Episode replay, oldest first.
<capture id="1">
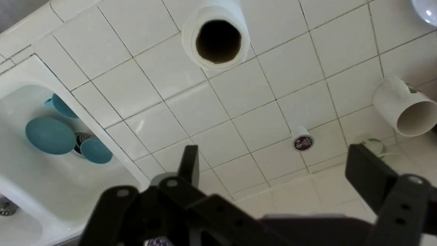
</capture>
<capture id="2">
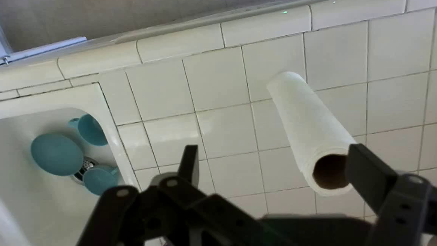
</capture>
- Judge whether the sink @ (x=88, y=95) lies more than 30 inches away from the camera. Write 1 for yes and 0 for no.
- 0
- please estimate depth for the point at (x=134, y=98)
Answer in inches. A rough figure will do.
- 22 inches
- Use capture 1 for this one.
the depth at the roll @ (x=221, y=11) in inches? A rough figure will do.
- 10 inches
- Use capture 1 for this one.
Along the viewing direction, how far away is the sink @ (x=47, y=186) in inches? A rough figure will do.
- 35 inches
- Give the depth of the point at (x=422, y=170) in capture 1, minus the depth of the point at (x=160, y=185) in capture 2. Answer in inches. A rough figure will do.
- 20 inches
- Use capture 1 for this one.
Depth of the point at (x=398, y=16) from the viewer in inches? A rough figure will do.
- 21 inches
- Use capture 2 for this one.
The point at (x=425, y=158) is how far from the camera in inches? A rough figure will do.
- 23 inches
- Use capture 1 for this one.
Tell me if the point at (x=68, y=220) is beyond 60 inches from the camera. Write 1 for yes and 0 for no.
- 0
